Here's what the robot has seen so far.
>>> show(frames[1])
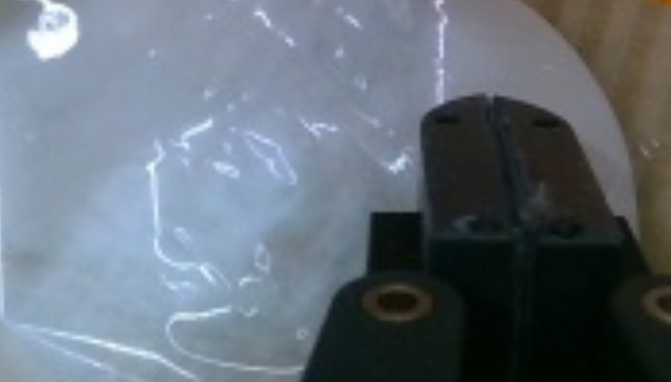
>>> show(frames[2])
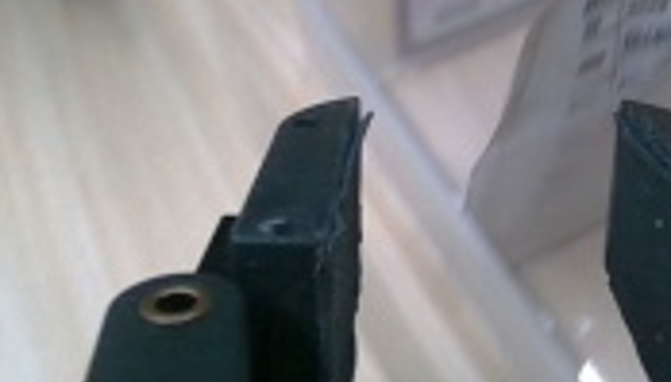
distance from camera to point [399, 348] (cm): 21.7
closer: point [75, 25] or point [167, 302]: point [167, 302]
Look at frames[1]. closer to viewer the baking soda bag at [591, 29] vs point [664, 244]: point [664, 244]
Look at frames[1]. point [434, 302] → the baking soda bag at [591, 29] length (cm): 7.7
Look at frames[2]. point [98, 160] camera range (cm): 26.0
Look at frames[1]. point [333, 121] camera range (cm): 11.0
